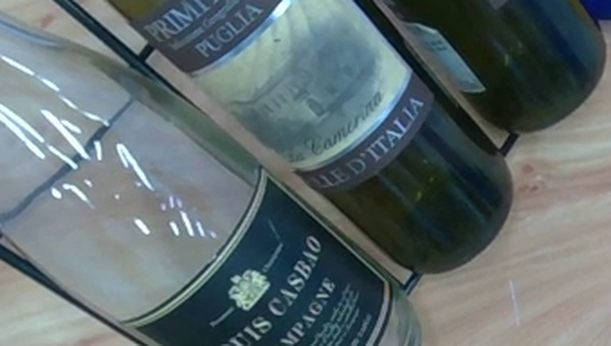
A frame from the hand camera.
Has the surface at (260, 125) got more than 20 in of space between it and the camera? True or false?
false
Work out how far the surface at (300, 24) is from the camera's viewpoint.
around 11.3 in
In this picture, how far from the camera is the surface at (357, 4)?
around 12.2 in
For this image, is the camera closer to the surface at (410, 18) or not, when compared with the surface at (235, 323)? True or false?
false
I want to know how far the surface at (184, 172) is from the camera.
around 11.1 in
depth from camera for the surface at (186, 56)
around 11.6 in
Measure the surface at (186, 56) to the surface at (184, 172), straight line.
around 1.7 in
